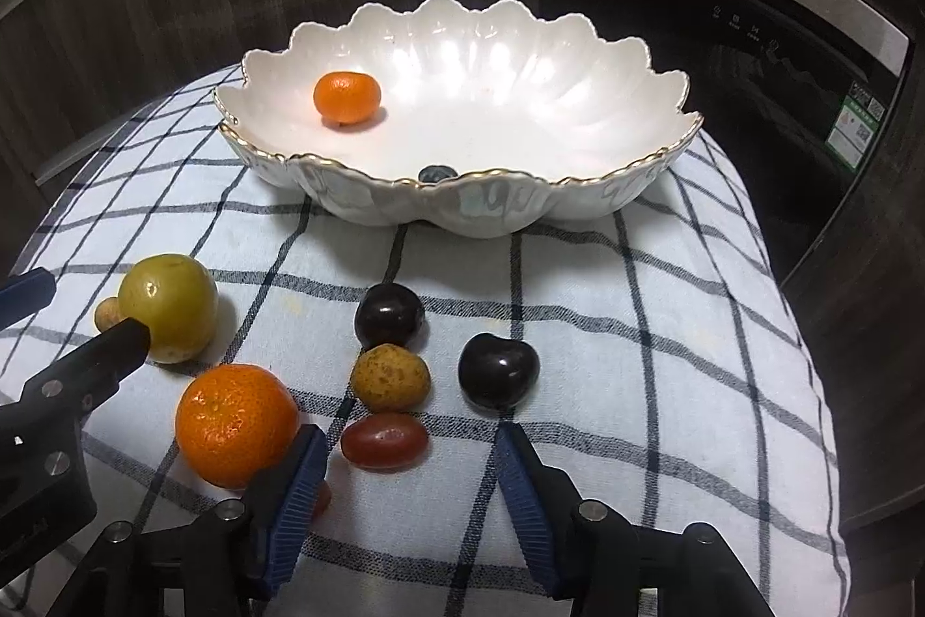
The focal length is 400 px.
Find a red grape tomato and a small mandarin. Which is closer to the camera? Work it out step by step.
Red grape tomato: at (383, 442), depth ≈ 12.9 cm
Small mandarin: at (347, 98), depth ≈ 22.7 cm
Compare the depths: 12.9 < 22.7
Closer to the camera: red grape tomato
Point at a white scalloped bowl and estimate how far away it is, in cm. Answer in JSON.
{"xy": [470, 202], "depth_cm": 13.0}
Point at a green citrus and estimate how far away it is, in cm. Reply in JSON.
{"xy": [168, 307], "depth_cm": 13.9}
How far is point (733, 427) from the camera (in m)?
0.124
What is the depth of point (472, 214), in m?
0.139
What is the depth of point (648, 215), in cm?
19.5
